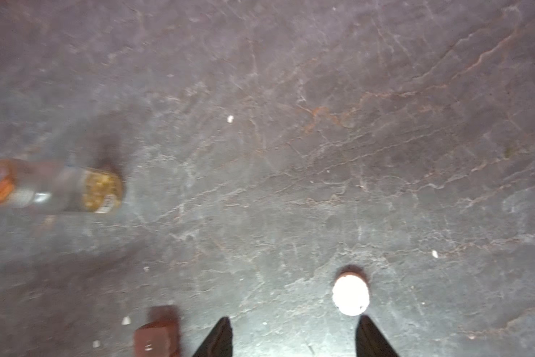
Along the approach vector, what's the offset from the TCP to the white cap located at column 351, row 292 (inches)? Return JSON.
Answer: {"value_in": 3.6}
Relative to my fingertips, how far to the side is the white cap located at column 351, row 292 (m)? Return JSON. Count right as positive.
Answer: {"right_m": 0.054}
